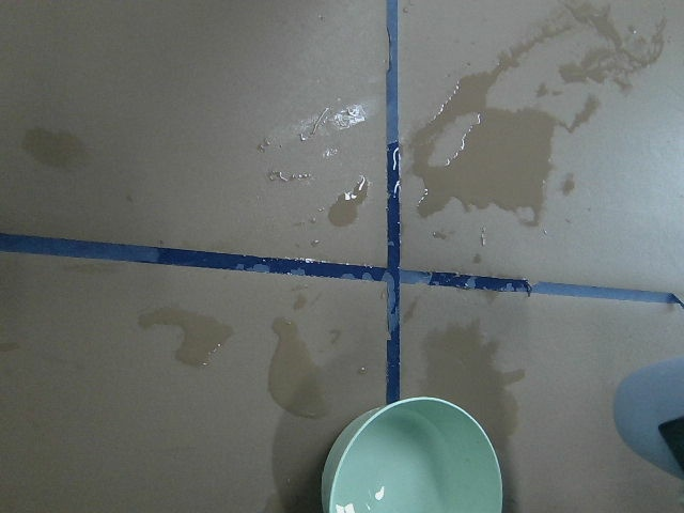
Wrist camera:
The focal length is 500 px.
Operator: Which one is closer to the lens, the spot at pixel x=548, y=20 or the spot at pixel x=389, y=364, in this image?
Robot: Looking at the spot at pixel x=548, y=20 and the spot at pixel x=389, y=364, what sits nearer the lens is the spot at pixel x=389, y=364.
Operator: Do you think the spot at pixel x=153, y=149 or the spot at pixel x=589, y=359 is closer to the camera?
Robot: Of the spot at pixel x=153, y=149 and the spot at pixel x=589, y=359, the one in front from the camera's view is the spot at pixel x=153, y=149.
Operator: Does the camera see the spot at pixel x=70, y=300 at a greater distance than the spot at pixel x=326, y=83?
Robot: Nope
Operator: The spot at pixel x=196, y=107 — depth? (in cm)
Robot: The spot at pixel x=196, y=107 has a depth from the camera of 32.3 cm.
